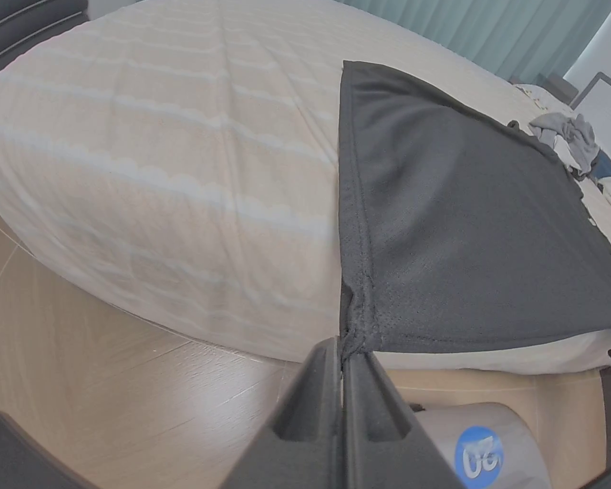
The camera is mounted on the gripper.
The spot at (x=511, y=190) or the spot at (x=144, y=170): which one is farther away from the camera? the spot at (x=511, y=190)
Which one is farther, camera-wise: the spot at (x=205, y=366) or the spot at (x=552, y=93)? the spot at (x=552, y=93)
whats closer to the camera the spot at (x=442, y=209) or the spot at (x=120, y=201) the spot at (x=120, y=201)
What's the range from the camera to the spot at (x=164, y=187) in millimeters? 175 millimetres
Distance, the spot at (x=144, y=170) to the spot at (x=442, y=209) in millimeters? 260 millimetres
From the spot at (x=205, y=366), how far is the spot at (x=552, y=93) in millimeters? 2336 millimetres
